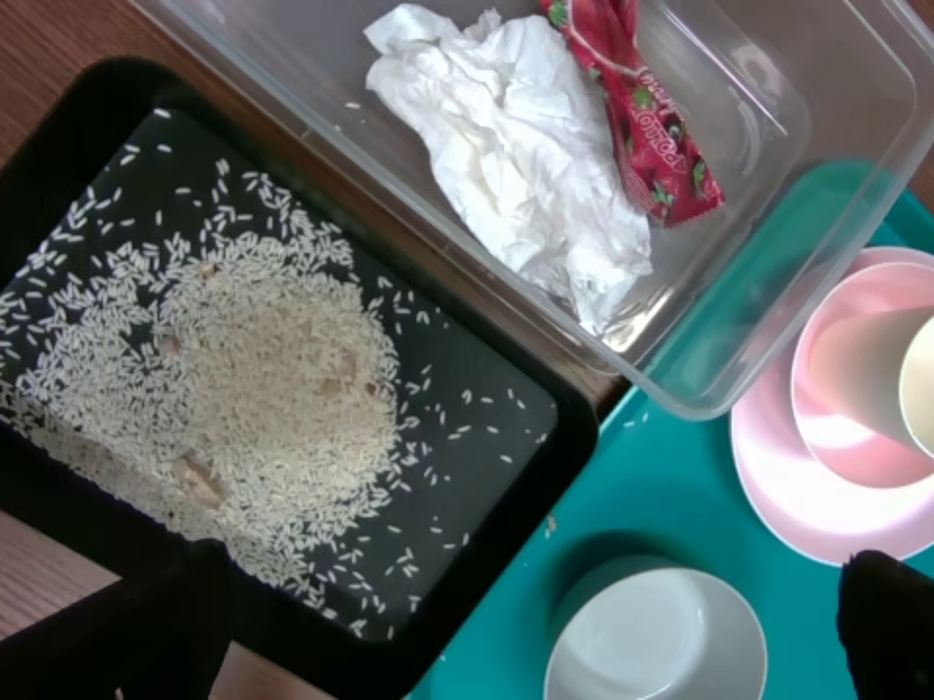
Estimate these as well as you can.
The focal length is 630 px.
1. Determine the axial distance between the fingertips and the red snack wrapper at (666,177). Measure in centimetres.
22.3 centimetres
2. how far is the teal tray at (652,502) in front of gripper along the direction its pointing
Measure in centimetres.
21.5 centimetres
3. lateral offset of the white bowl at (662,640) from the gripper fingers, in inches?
2.8 inches right
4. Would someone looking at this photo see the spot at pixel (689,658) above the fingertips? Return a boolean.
False
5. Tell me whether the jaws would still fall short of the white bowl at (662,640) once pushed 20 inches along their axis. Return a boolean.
False
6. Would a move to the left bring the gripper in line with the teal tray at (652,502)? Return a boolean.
False
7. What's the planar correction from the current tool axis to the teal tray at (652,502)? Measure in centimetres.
6.4 centimetres right, 16.4 centimetres down
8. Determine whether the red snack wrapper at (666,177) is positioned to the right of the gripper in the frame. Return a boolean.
True
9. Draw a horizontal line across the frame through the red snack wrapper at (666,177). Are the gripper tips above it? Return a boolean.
False
